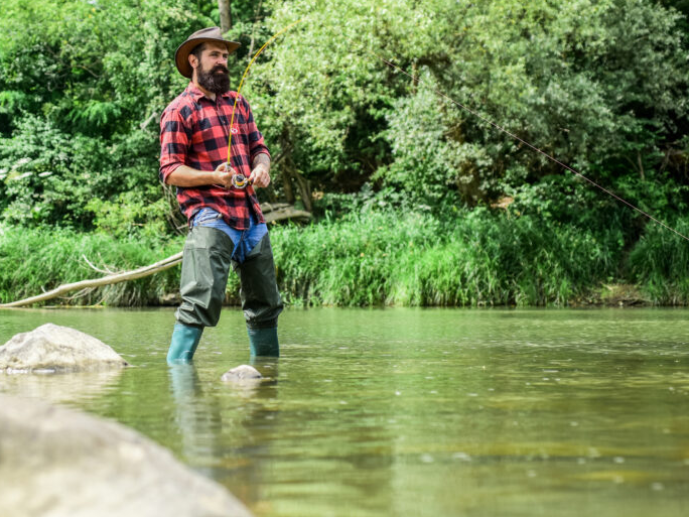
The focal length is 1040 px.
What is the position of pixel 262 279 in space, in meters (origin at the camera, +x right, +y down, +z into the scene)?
(-0.54, 0.14, 6.87)

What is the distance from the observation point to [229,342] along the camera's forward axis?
913 cm

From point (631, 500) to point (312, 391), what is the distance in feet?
8.82

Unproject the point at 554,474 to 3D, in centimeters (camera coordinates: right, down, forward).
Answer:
(60, 62, 300)

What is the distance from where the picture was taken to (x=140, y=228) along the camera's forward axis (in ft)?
80.9

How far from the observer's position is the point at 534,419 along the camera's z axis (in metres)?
4.08

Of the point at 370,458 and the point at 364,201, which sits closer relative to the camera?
the point at 370,458

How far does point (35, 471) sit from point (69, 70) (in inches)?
1130

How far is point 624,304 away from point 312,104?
21.8 ft

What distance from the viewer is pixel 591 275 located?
61.0ft

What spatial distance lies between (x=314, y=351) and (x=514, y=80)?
10.4 metres

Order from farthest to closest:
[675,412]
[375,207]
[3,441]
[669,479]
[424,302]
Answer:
[375,207], [424,302], [675,412], [669,479], [3,441]

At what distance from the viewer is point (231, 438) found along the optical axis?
12.2 ft

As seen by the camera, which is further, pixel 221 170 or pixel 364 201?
pixel 364 201

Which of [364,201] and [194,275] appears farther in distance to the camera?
[364,201]

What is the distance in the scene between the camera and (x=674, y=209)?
2173cm

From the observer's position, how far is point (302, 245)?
18.8 m

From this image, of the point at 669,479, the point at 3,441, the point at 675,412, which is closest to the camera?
the point at 3,441

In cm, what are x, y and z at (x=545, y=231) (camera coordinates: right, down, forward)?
(366, -49, 1896)

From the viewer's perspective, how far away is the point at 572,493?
9.00 ft

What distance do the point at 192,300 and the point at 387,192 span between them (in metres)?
17.1

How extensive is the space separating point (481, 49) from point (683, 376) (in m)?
12.9

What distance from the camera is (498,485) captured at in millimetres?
2867
